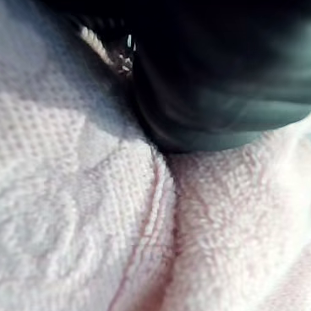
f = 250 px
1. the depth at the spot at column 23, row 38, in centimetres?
Roughly 6 cm.
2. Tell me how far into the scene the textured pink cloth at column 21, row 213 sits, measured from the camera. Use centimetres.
Looks like 6 cm.
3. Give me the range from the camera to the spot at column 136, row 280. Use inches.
Depth: 3 in.
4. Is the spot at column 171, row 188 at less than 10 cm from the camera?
yes
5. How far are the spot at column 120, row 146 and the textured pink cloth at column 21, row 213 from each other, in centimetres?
I'd say 3 cm.
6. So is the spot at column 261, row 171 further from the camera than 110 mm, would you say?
no
